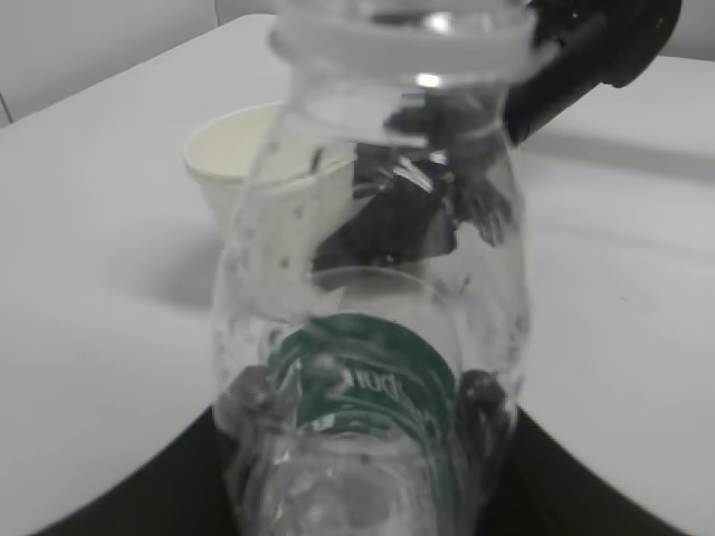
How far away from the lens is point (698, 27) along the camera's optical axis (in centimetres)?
55.4

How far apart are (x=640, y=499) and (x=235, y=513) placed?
0.518ft

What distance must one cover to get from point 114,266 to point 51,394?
87 mm

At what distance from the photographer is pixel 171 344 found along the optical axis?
0.822 feet

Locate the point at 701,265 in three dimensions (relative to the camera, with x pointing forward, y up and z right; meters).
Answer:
(0.289, -0.008, 0.179)

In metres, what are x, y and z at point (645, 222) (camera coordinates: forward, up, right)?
(0.323, 0.016, 0.168)

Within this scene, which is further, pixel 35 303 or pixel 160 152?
pixel 160 152

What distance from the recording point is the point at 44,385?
23.3cm

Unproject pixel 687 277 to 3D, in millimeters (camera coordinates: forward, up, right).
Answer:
(282, -14, 168)

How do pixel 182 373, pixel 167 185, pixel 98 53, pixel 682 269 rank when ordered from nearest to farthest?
pixel 182 373
pixel 682 269
pixel 167 185
pixel 98 53

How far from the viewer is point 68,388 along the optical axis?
23.1 centimetres

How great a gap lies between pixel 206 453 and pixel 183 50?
0.62 metres

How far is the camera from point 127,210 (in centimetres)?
34.5

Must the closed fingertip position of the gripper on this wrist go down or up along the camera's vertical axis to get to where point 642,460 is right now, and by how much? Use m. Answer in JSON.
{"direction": "down", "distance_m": 0.044}

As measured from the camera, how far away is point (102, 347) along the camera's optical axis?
24.9cm

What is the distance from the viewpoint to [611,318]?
26.0 centimetres

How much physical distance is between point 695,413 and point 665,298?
6.9cm

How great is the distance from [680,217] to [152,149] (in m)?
0.36

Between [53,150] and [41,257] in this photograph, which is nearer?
[41,257]

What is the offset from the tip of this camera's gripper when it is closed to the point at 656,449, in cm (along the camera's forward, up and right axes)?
(8.3, -4.2, 10.8)

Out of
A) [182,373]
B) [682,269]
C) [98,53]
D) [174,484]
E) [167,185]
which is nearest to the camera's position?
[174,484]

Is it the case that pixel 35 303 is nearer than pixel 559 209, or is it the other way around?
pixel 35 303

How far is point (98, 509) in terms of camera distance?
2.73 inches

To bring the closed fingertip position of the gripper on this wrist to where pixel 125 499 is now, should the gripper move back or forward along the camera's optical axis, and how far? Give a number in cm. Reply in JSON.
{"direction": "back", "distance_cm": 4.9}

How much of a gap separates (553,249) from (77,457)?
0.25 meters

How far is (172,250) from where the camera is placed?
0.31 m

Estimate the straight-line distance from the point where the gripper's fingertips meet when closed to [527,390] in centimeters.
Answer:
12.9
